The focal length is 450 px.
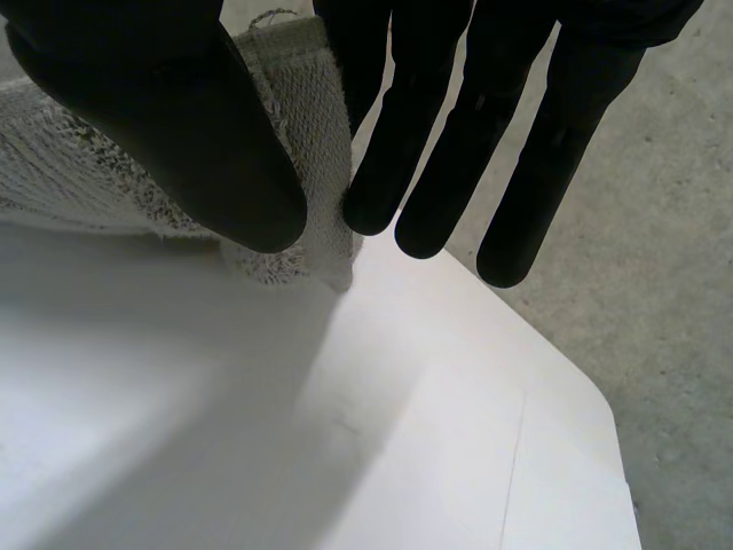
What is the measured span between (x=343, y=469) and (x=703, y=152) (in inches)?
19.40

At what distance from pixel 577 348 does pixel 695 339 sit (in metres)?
0.127

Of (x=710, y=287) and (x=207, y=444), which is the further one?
(x=710, y=287)

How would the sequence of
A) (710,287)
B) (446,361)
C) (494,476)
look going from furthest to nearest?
(710,287) > (446,361) > (494,476)

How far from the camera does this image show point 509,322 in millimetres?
547

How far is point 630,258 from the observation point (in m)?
0.526

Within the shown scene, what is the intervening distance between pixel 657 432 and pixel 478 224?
347 mm

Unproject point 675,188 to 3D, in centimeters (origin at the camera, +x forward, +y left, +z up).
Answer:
(49.0, -34.3, 9.1)

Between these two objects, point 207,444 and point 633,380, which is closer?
point 207,444

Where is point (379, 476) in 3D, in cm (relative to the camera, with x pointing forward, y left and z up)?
(25.2, -1.0, -11.5)

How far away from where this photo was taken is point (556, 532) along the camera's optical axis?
29.9 centimetres

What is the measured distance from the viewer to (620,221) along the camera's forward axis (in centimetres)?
52.0

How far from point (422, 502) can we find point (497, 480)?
7.8 centimetres

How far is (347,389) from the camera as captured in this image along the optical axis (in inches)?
11.57

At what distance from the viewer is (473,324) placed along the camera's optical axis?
1.570 feet

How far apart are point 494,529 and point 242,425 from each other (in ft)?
0.531

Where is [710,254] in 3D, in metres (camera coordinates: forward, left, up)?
(0.494, -0.385, 0.018)

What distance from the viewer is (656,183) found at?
0.496 m

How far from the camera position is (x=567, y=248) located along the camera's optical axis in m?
0.551

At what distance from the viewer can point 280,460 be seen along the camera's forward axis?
230mm

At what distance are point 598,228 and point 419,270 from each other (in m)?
0.222

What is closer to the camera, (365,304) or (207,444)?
(207,444)

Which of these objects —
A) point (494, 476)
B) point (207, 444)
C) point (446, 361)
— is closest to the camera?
point (207, 444)
